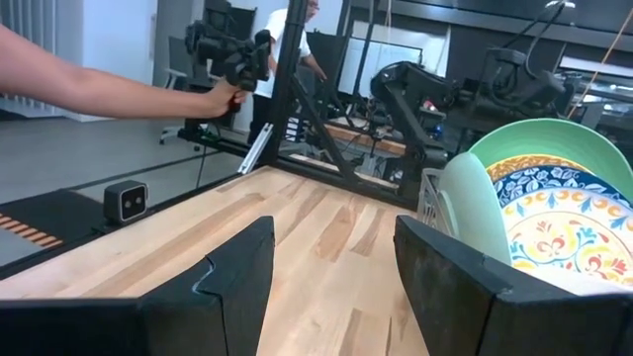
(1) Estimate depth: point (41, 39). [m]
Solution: Estimated at 3.129 metres.
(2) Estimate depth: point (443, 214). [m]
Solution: Estimated at 0.327 metres.
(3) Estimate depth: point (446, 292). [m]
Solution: Estimated at 0.074 metres.
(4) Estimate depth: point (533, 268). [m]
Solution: Estimated at 0.361 metres.
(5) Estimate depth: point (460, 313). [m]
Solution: Estimated at 0.069 metres.
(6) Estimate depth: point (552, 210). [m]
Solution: Estimated at 0.365 metres.
